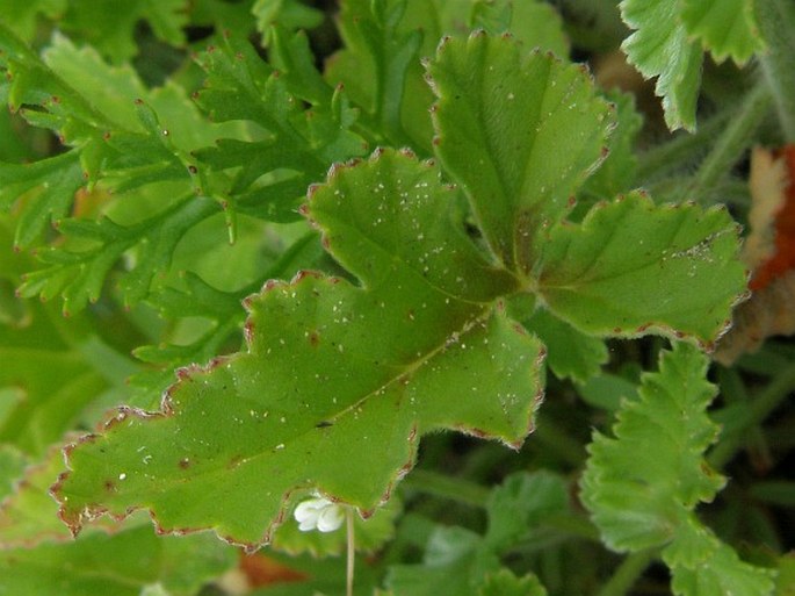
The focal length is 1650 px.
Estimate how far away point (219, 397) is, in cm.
13.6
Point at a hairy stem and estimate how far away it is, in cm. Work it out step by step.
Location: (729, 145)
Opposite edges: (693, 200), (767, 88)
Apparent size = √((767 − 693)² + (200 − 88)²) = 134 px
Physical size ≈ 1.4 cm
Depth = focal length × physical size ÷ apparent size = 1650 × 1.4 ÷ 134 = 17.2 cm
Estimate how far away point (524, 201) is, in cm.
14.4
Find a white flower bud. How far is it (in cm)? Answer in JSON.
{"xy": [318, 515], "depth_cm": 15.3}
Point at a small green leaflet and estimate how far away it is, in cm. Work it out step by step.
Location: (330, 374)
Opposite edges: (76, 528), (486, 263)
Apparent size = √((486 − 76)² + (528 − 263)²) = 488 px
Physical size ≈ 4.1 cm
Depth = focal length × physical size ÷ apparent size = 1650 × 4.1 ÷ 488 = 13.9 cm
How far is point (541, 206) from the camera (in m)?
0.143
